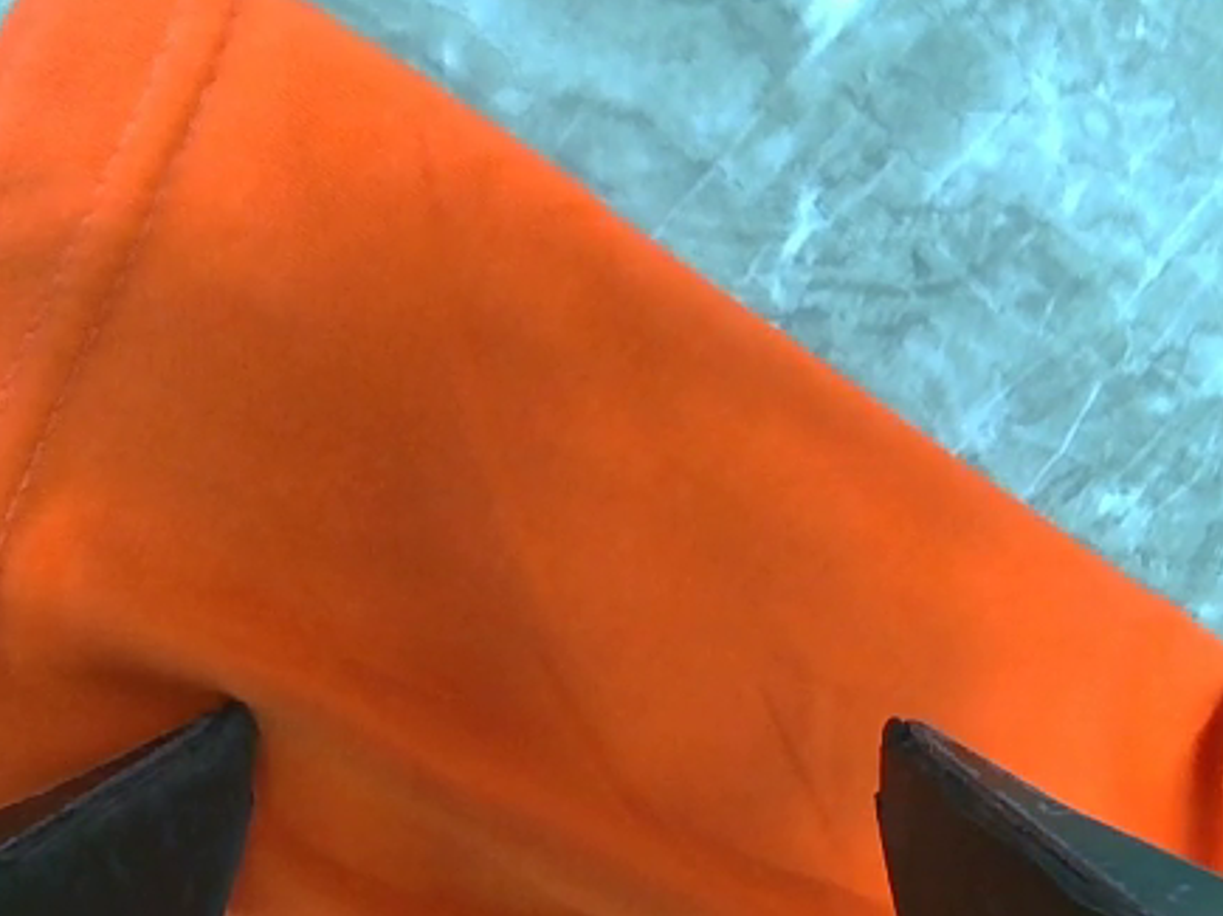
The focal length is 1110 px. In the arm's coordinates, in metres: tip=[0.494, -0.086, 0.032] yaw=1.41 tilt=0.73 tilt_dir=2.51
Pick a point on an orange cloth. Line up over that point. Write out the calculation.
Orange cloth: at (232, 373)
Spot straight below the gripper: (516, 697)
Gap right in the picture ≈ -0.038 m
Gap up in the picture ≈ 0.048 m
Picture right, in the arm's axes = (cos(yaw), sin(yaw)) = (cos(1.41), sin(1.41)) = (0.160, 0.987)
Picture up, in the arm's axes = (-sin(yaw), cos(yaw)) = (-0.987, 0.160)
Move = gap right · picture right + gap up · picture up = -0.038 · (0.160, 0.987) + 0.048 · (-0.987, 0.160) = (-0.053, -0.030) m
Goal = tip + move = (0.494, -0.086) + (-0.053, -0.030) = (0.441, -0.116) m
Distance to move = √((-0.053)² + (-0.030)²) = 0.061 m
Lined up already (within 0.02 m)? 0.061 ≥ 0.02, so no
